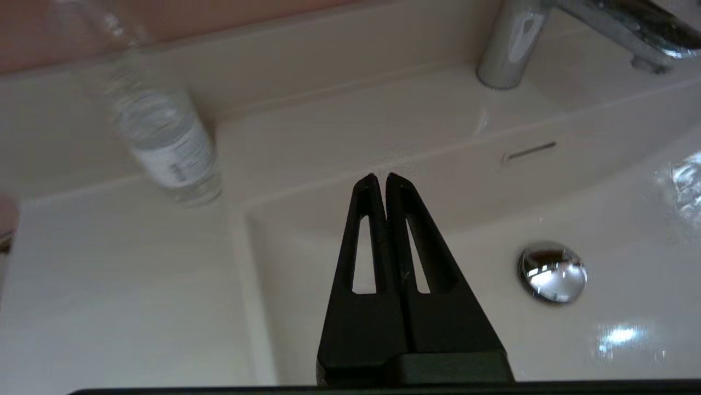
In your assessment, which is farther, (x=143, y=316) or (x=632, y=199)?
(x=632, y=199)

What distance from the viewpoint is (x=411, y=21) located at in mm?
352

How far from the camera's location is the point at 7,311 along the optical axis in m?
0.326

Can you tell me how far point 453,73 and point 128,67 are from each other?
1.008 feet

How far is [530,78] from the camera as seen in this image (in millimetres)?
376

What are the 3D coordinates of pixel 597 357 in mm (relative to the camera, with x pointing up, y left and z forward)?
(-155, -246, 348)

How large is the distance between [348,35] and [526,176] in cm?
25.1

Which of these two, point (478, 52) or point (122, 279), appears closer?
point (122, 279)

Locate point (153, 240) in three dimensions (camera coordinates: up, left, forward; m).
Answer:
(-0.039, 0.204, 0.362)

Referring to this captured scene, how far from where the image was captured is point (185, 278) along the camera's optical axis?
340mm

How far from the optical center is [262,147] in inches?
13.73

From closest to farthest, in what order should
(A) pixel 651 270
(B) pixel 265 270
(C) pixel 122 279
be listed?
(B) pixel 265 270
(C) pixel 122 279
(A) pixel 651 270

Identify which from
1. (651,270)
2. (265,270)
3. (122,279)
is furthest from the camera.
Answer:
(651,270)

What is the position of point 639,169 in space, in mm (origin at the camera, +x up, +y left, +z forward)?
(40, -354, 427)

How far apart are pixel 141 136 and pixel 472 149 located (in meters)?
0.303

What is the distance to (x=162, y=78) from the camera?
0.284 metres

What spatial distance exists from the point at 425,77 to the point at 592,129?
190mm

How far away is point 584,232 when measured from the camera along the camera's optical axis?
0.415 meters

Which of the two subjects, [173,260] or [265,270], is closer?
[265,270]

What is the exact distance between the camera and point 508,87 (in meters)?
0.371

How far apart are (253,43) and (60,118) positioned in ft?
0.613

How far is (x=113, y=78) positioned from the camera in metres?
0.251

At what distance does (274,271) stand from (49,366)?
0.685 ft
